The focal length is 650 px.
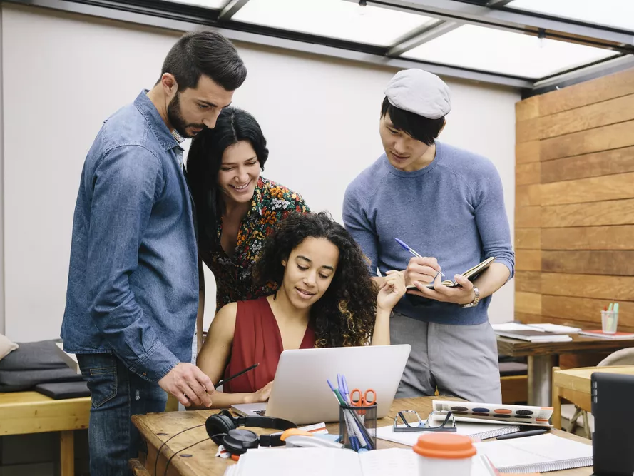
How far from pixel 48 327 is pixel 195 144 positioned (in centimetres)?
183

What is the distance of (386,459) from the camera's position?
111 cm

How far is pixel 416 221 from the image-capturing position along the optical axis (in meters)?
2.00

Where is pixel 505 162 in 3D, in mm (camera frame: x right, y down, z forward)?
(1343, -539, 4617)

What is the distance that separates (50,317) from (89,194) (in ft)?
6.42

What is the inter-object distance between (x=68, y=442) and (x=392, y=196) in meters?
1.77

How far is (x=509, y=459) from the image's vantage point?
3.84ft

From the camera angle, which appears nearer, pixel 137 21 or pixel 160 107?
pixel 160 107

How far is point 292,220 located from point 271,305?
0.28 m

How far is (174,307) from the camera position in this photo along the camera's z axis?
65.9 inches

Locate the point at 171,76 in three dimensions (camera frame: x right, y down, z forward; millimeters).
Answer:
(-371, -411, 1668)

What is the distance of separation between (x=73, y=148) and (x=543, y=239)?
2.98m

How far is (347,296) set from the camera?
6.78ft

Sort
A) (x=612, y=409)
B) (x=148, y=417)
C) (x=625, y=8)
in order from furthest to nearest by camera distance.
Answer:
(x=625, y=8) → (x=148, y=417) → (x=612, y=409)

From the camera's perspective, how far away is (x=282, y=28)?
3705mm

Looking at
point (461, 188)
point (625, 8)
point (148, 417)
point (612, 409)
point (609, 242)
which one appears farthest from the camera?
point (609, 242)

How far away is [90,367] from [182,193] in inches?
19.7

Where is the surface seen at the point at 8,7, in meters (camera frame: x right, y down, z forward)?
(-1.53, -1.14, 3.25)

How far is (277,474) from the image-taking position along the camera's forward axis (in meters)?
1.01

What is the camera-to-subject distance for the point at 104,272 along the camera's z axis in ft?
5.02

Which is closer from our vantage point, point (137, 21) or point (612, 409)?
point (612, 409)

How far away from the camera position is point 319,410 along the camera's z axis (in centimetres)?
144

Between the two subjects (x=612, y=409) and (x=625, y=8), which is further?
(x=625, y=8)
